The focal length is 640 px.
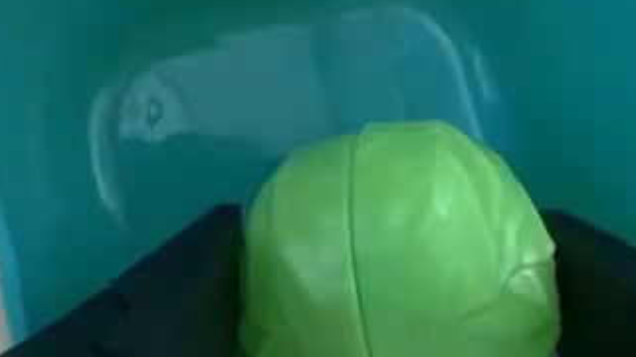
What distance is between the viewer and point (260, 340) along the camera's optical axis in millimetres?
99

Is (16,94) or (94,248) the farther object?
(94,248)

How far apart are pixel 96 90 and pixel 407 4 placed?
64 mm

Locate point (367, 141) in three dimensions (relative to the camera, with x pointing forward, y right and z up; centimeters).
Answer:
(10.2, 0.8, 0.6)

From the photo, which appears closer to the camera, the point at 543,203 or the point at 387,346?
the point at 387,346

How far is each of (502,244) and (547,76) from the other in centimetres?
4.5

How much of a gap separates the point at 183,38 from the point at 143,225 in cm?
3.6

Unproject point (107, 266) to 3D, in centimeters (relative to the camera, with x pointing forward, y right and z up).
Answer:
(12.0, -3.8, -1.6)

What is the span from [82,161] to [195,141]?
2.0 centimetres

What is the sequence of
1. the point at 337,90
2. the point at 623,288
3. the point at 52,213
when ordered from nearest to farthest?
the point at 623,288, the point at 52,213, the point at 337,90

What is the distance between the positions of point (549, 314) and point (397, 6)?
7.0 centimetres

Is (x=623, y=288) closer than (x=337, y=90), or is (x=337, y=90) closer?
(x=623, y=288)

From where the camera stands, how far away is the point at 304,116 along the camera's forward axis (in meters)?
0.126

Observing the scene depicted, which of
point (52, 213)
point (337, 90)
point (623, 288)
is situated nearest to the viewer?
point (623, 288)

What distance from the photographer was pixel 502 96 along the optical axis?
0.442 feet

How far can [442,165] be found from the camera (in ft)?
0.318

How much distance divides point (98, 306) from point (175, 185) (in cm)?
5.1

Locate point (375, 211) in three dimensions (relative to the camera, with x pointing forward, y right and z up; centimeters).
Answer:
(9.4, 0.8, -0.5)

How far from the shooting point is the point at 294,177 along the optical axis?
101 millimetres

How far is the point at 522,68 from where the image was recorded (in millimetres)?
128

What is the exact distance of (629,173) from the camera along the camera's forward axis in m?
0.110

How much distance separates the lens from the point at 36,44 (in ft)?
0.311

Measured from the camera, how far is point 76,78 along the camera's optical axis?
4.41 inches
